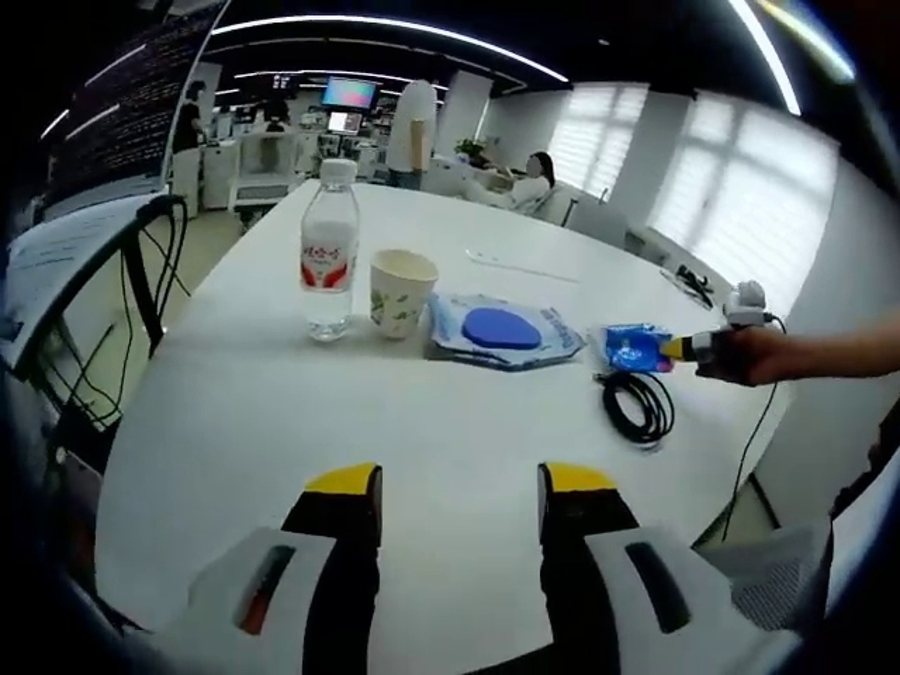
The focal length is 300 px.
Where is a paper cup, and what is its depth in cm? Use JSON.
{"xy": [395, 288], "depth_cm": 27.6}
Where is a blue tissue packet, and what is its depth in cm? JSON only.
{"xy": [542, 343], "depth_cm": 38.7}
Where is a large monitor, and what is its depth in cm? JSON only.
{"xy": [342, 92], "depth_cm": 212.6}
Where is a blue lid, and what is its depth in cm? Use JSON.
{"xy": [495, 329], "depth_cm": 37.4}
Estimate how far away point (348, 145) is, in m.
2.777
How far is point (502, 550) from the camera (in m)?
0.172
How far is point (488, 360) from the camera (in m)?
0.329
